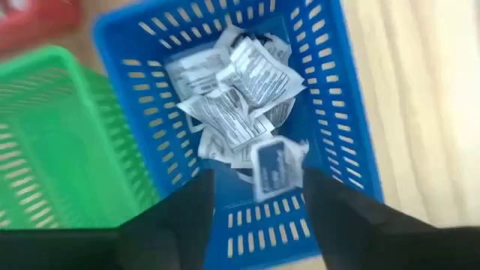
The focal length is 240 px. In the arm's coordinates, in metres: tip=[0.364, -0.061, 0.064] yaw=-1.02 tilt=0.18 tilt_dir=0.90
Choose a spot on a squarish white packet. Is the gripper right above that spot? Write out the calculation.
Squarish white packet: at (277, 169)
Spot straight below the gripper: (260, 149)
Error right in the picture ≈ 0.011 m
Error up in the picture ≈ -0.014 m
Picture right, in the arm's axes = (cos(yaw), sin(yaw)) = (cos(-1.02), sin(-1.02)) = (0.523, -0.852)
Picture up, in the arm's axes = (-sin(yaw), cos(yaw)) = (0.852, 0.523)
Move = error right × picture right + error up × picture up = 0.011 × (0.523, -0.852) + (-0.014) × (0.852, 0.523) = (-0.006, -0.017) m
Target = tip + move = (0.364, -0.061) + (-0.006, -0.017) = (0.358, -0.078) m
Distance to move = √((-0.006)² + (-0.017)²) = 0.018 m
Lined up (within 0.02 m)? 0.018 < 0.02, so yes
